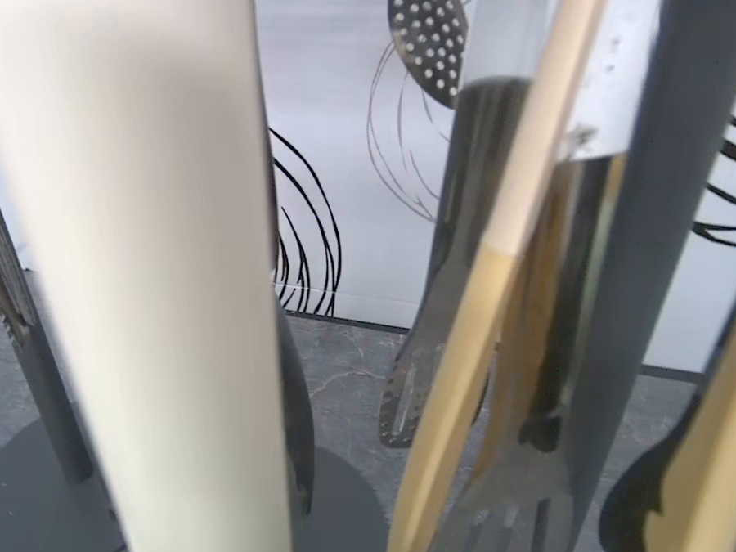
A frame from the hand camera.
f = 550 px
Looking through the camera, the point at (300, 289) is about 55.0 centimeters away.
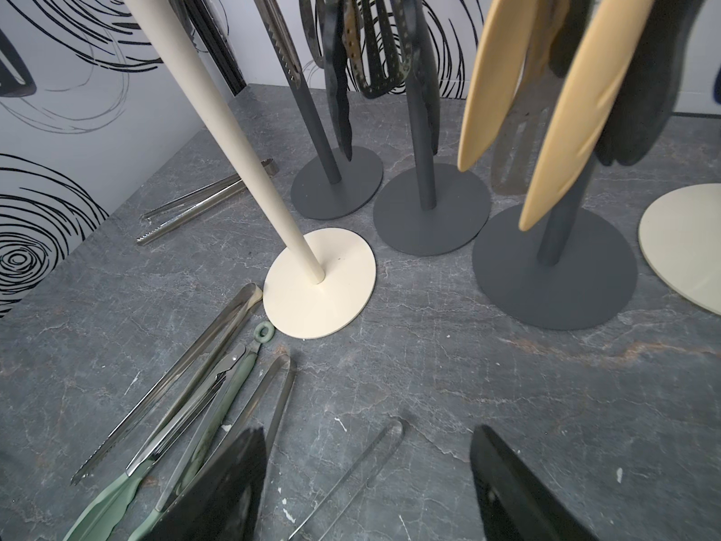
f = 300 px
Looking through the camera, the point at (562, 254) is about 29.2 centimeters away.
